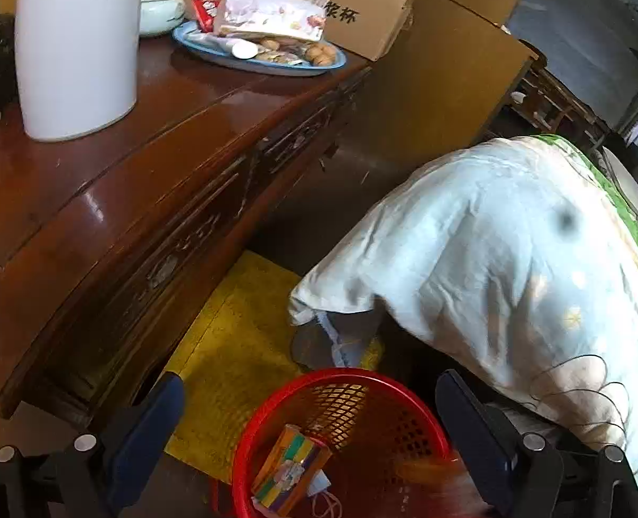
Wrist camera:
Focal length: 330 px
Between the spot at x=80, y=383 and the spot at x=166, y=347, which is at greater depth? the spot at x=166, y=347
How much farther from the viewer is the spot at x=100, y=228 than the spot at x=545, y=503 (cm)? 16.1 cm
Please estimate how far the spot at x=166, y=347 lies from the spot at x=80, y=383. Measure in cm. 18.1 cm
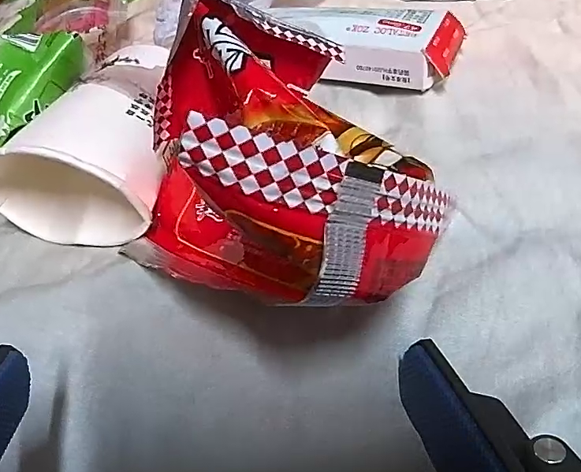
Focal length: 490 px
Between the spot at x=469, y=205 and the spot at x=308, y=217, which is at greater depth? the spot at x=469, y=205
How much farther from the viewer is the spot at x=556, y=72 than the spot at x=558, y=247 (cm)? 4.9 cm
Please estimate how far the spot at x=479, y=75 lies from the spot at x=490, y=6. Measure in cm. 7.0 cm
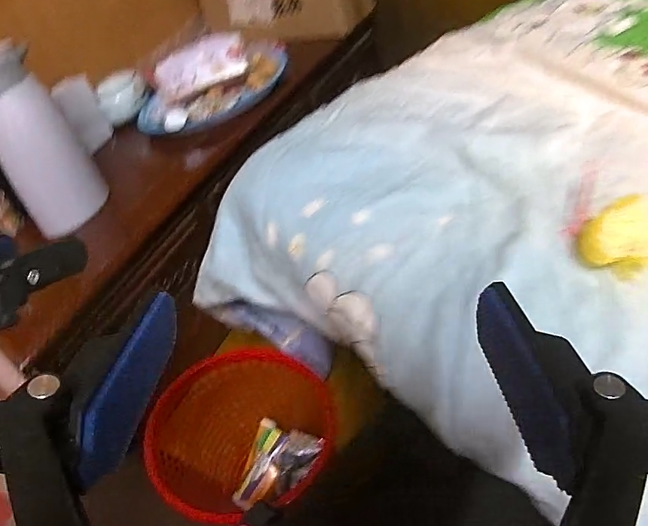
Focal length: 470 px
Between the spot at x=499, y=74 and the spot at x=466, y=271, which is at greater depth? the spot at x=499, y=74
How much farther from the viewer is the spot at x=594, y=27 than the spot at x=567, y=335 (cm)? 20.4 cm
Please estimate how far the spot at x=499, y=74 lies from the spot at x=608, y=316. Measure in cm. 29.9 cm
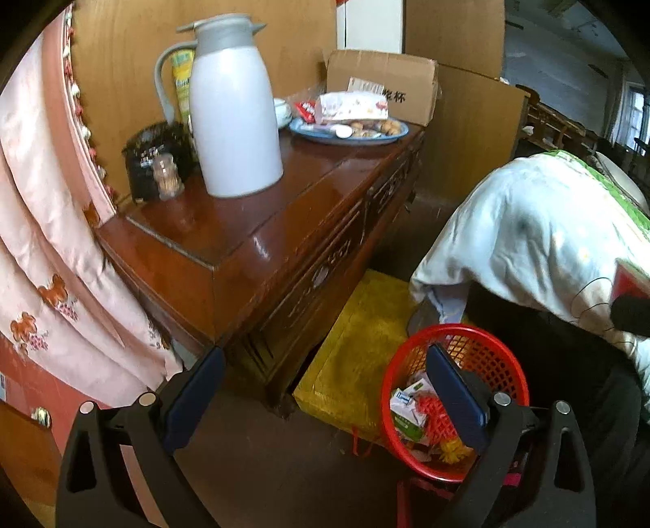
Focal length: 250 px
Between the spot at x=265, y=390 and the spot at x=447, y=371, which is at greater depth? the spot at x=265, y=390
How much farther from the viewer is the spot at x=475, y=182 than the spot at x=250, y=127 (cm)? 63.3 cm
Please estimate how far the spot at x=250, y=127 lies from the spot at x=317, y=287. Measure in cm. 27.1 cm
